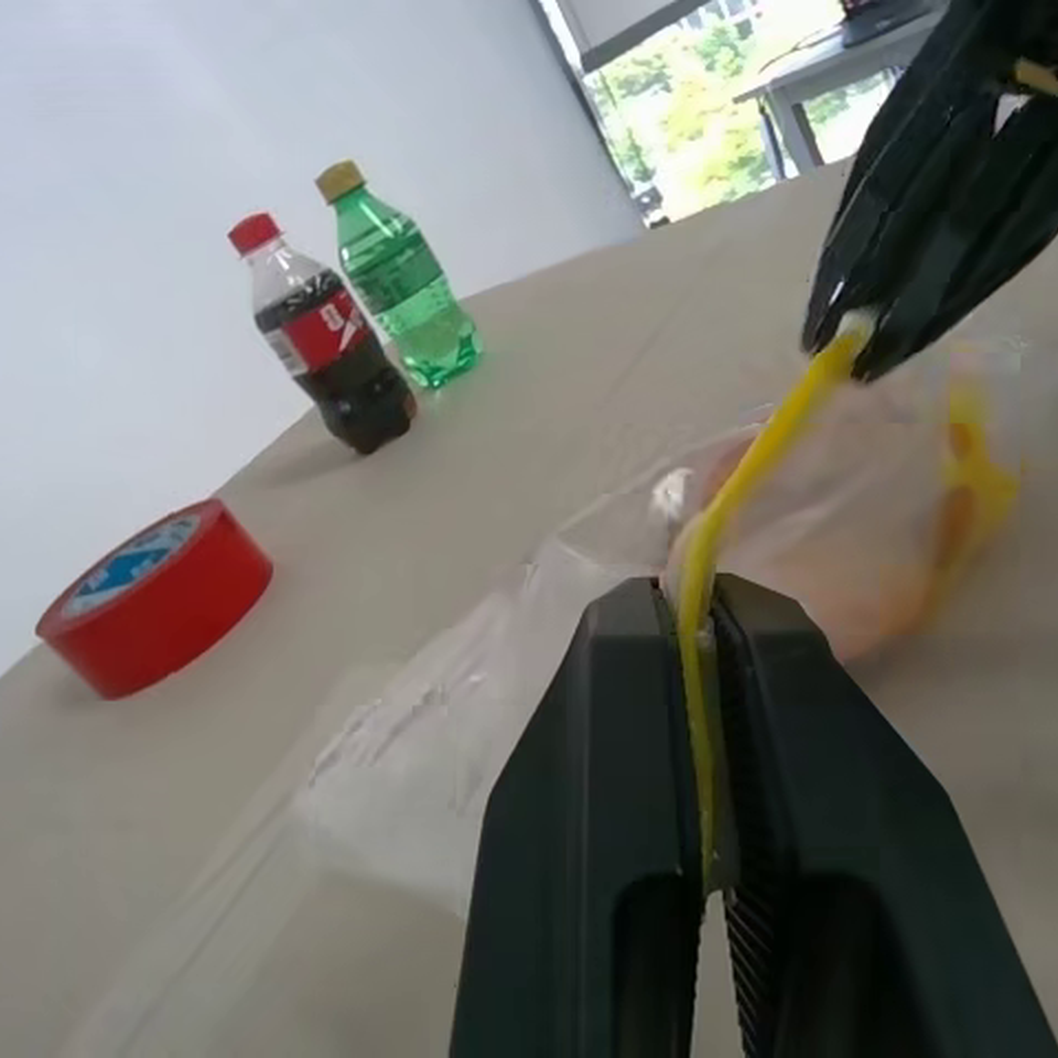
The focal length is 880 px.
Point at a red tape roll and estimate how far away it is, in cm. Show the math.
Position in the image: (159, 600)
Endpoints: (75, 666), (244, 531)
Size in pixels = sqrt((244 - 75)^2 + (666 - 531)^2) = 216 px
Actual size: about 10.7 cm
Distance from the camera = focal length * actual size / size in pixels = 880 * 10.7 / 216 = 43.6 cm
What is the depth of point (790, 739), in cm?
6.7
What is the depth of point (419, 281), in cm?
59.4
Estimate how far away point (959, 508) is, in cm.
22.1
